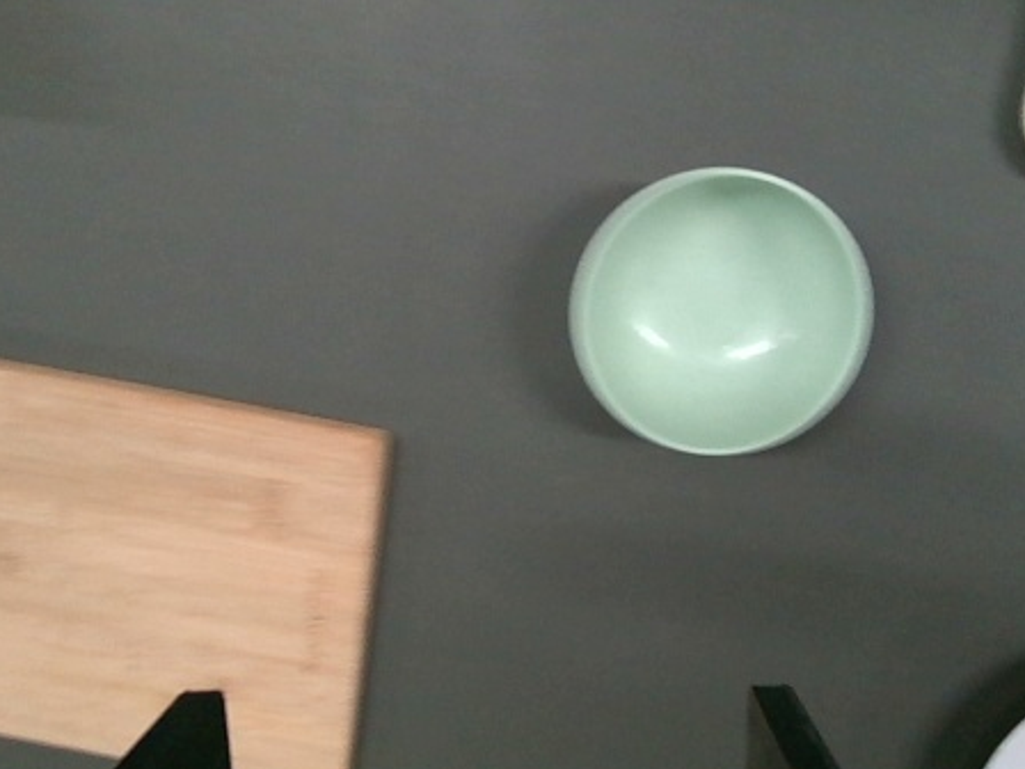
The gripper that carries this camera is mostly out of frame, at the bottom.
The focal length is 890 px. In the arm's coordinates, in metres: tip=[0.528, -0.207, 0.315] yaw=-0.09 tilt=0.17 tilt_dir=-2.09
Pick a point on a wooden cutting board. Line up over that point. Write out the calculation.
Wooden cutting board: pixel (60, 550)
Spot straight below the gripper: (569, 381)
Gap right in the image ~ -0.297 m
Gap up in the image ~ -0.096 m
Image right, in the arm's axes = (cos(yaw), sin(yaw)) = (cos(-0.09), sin(-0.09)) = (0.996, -0.090)
Image up, in the arm's axes = (-sin(yaw), cos(yaw)) = (0.090, 0.996)
Move = gap right * image right + gap up * image up = -0.297 * (0.996, -0.090) + (-0.096) * (0.090, 0.996) = (-0.304, -0.069) m
Goal = tip + move = (0.528, -0.207) + (-0.304, -0.069) = (0.224, -0.276) m
Distance to move = sqrt((-0.304)**2 + (-0.069)**2) = 0.312 m
Already lined up (within 0.02 m)? 0.312 >= 0.02, so no
